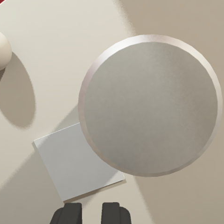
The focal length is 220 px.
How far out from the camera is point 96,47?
213 millimetres

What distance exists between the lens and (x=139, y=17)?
0.21 metres

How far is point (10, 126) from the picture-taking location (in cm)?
23.2

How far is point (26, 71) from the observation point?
222 mm

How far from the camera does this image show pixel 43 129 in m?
0.23

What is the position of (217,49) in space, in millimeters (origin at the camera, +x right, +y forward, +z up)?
(100, 205, 59)

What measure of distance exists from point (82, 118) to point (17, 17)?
0.15 m

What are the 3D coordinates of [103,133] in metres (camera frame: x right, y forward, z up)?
(-0.004, 0.112, -0.011)

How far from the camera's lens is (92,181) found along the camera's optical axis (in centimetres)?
23.3

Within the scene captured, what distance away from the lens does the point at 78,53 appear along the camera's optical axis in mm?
215

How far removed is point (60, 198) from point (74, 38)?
0.549 ft

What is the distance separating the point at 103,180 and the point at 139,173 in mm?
125

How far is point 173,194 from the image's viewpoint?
0.762 ft

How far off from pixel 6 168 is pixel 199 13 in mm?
248

